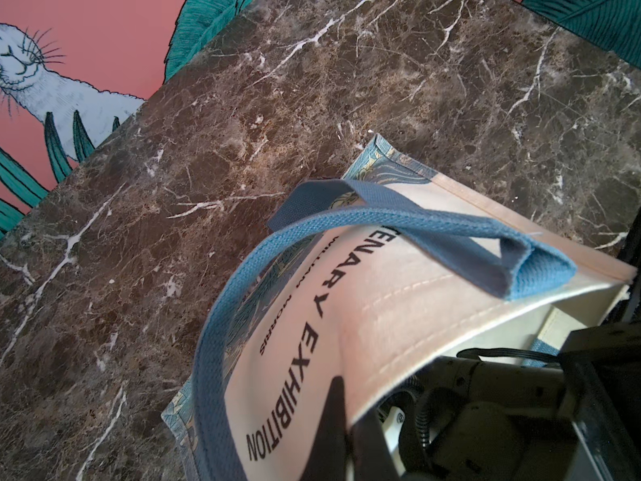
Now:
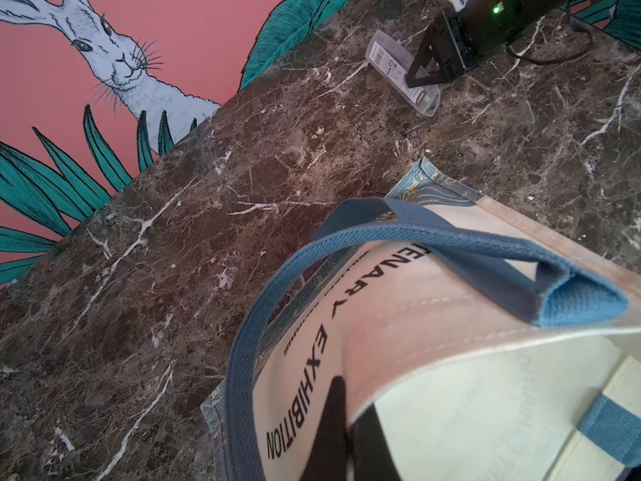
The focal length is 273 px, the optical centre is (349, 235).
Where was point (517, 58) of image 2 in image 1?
[446, 34]
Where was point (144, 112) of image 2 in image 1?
[49, 114]
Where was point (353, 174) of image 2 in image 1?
[298, 161]
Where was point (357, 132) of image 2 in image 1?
[298, 118]
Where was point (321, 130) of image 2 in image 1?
[260, 119]
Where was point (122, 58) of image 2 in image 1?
[8, 52]
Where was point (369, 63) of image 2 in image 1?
[303, 45]
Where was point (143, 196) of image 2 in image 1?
[65, 209]
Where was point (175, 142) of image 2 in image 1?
[96, 145]
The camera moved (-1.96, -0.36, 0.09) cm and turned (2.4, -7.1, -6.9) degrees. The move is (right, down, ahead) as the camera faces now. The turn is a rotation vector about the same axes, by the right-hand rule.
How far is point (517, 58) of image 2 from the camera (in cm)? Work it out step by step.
Same point in image 1: (446, 34)
Lens distortion: small, but non-square pixels can throw off triangulation
Estimated depth ≈ 45.8 cm
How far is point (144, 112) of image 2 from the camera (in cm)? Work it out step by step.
Same point in image 1: (49, 114)
Lens distortion: small, but non-square pixels can throw off triangulation
Estimated depth ≈ 42.6 cm
